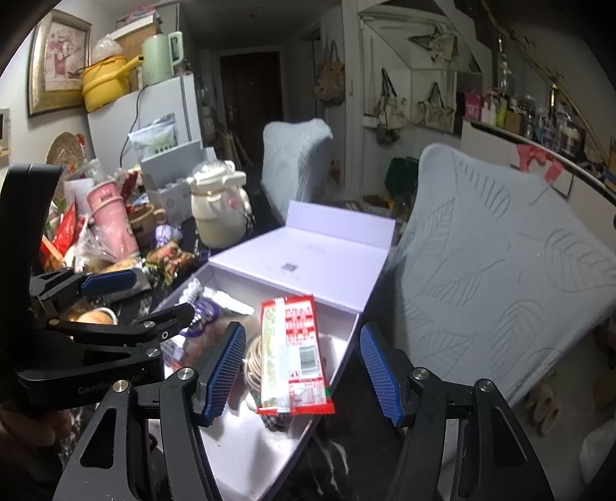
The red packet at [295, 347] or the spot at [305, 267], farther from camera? the spot at [305, 267]
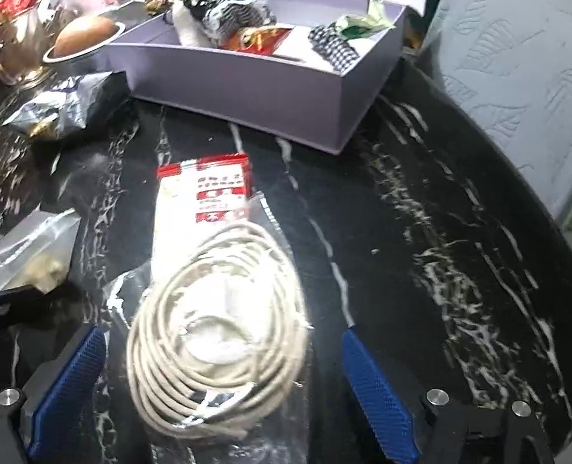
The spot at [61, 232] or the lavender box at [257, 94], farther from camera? the lavender box at [257, 94]
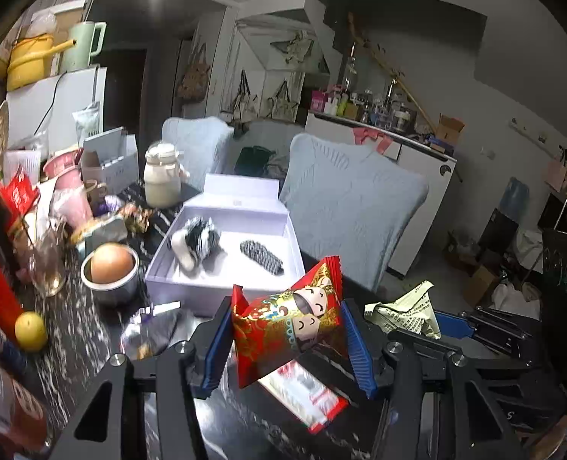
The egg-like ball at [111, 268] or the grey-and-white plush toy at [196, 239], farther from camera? the grey-and-white plush toy
